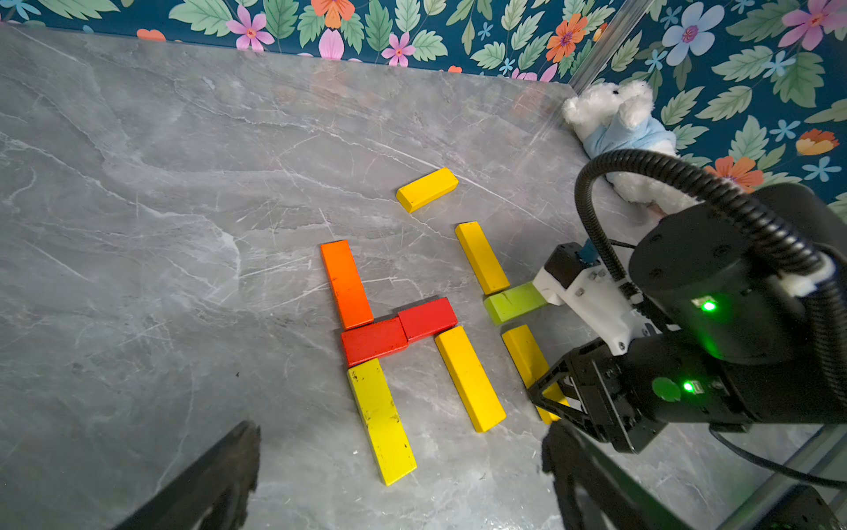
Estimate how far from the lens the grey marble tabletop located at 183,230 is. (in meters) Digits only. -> 0.290
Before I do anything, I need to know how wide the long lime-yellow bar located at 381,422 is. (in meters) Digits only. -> 0.029
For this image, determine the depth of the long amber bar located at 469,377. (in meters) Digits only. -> 0.288
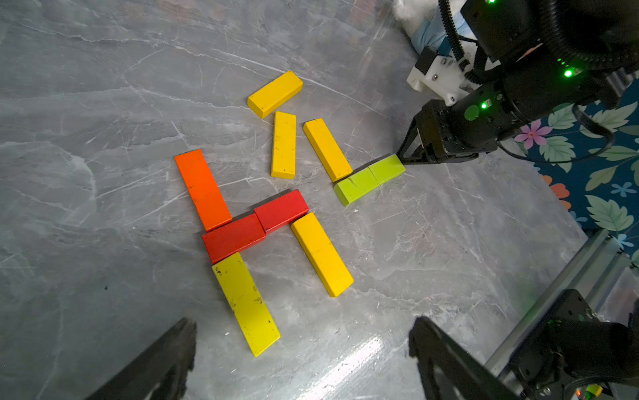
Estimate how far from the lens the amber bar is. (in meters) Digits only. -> 0.257
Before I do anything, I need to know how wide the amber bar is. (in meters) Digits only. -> 0.032
